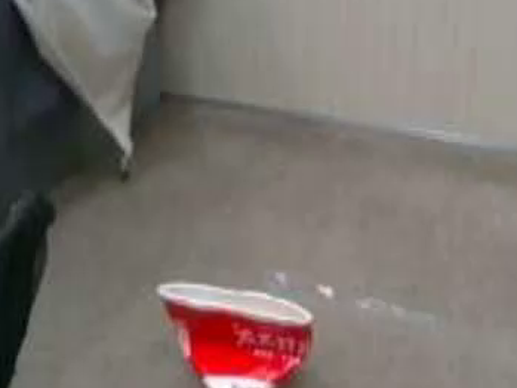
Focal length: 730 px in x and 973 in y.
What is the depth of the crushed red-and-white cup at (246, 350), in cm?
73.0
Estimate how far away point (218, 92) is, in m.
1.317
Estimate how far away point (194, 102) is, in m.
1.338
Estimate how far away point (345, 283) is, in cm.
87.8
